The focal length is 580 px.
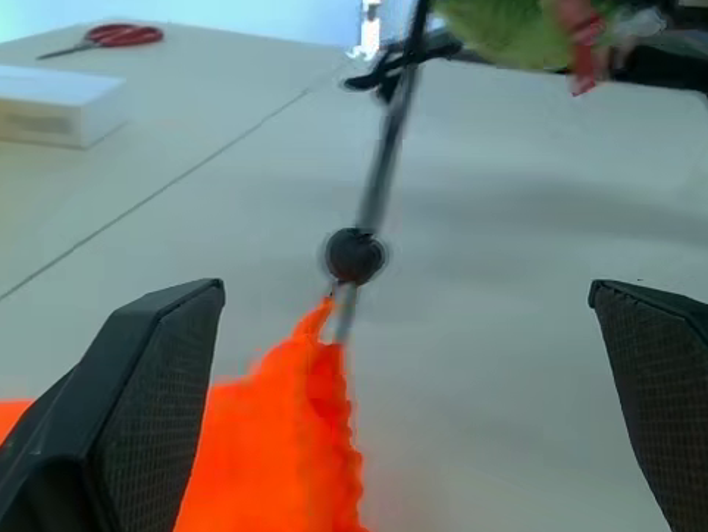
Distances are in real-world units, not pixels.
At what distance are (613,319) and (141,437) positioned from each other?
0.248 feet

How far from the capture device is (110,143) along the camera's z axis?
45.8 centimetres

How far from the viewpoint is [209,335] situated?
0.319ft

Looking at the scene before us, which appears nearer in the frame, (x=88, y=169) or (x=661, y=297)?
(x=661, y=297)

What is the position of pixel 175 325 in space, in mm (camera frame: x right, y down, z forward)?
(-24, 8, 80)

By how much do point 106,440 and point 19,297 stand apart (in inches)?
10.60

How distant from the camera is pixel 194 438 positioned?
0.291 ft

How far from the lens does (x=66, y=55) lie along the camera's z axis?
684 mm

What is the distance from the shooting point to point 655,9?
140 mm

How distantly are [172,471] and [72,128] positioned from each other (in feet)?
1.405

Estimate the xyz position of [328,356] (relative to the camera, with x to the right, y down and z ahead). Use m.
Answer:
(-0.008, 0.027, 0.177)

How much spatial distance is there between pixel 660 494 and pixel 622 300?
30 mm

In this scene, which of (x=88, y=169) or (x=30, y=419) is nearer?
(x=30, y=419)

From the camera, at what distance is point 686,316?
0.255ft

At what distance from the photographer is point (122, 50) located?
0.709 m

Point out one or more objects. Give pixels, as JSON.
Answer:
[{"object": "thin dark cord", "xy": [384, 147]}, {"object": "small bead", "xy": [356, 253]}]

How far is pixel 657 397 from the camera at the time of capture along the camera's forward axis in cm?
8.2
